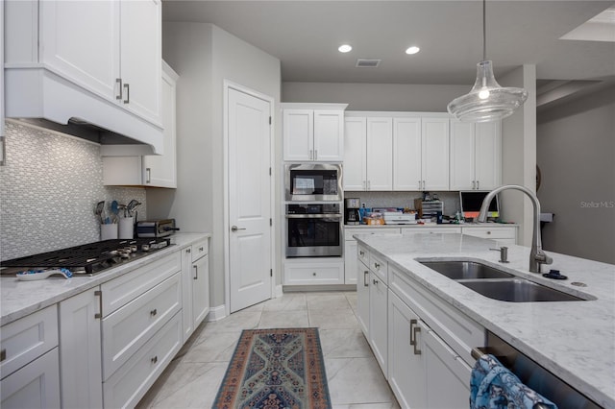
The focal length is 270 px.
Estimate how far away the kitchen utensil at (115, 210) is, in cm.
216.0
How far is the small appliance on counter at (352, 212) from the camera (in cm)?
382.6
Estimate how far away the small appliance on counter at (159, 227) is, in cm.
228.0
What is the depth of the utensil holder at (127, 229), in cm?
218.4
